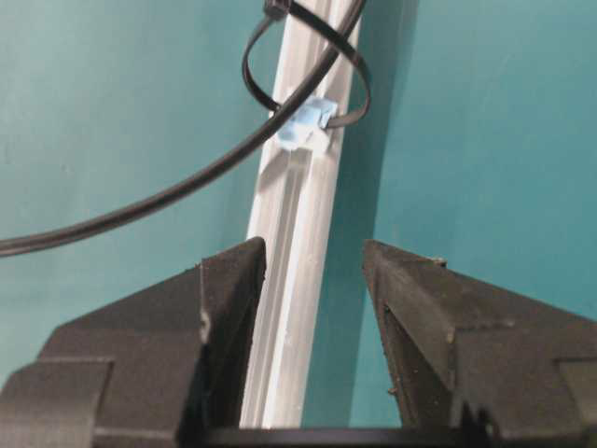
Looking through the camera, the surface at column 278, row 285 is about 22.1 cm away.
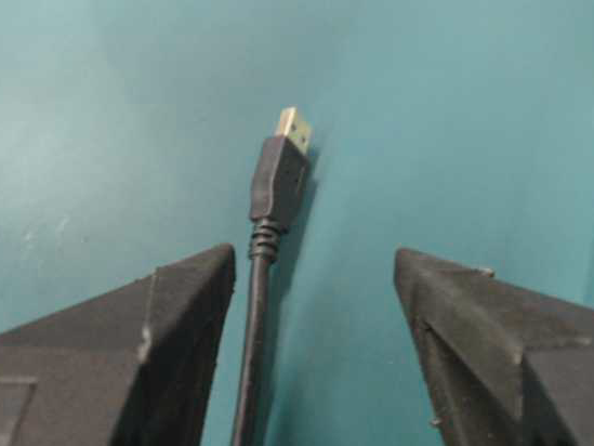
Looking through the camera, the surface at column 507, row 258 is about 21.4 cm away.
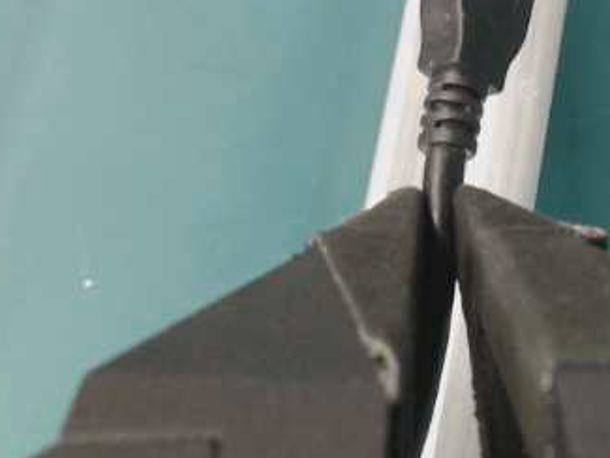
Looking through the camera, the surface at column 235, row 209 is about 24.1 cm away.
